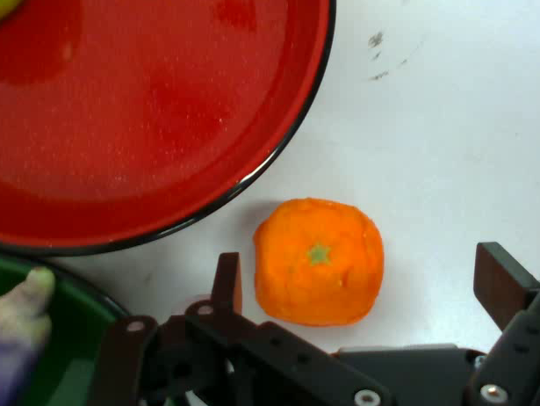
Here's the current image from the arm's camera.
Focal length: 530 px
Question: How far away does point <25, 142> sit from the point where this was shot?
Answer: about 25.8 cm

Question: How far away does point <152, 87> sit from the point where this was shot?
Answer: about 26.8 cm

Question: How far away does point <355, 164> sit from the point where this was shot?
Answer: about 26.9 cm

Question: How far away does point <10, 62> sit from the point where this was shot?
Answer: about 26.6 cm

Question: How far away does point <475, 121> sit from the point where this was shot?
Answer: about 27.5 cm

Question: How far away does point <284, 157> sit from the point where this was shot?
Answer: about 26.9 cm

